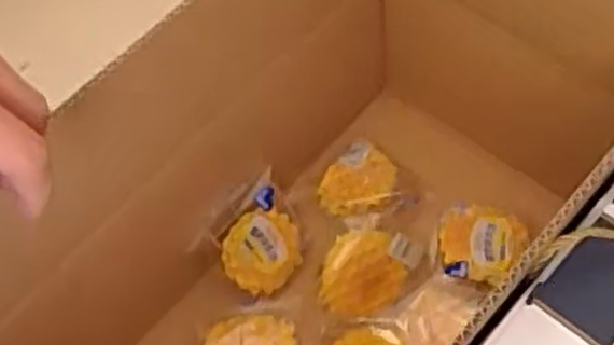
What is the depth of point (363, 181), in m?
0.749
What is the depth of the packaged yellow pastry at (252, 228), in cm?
72.9
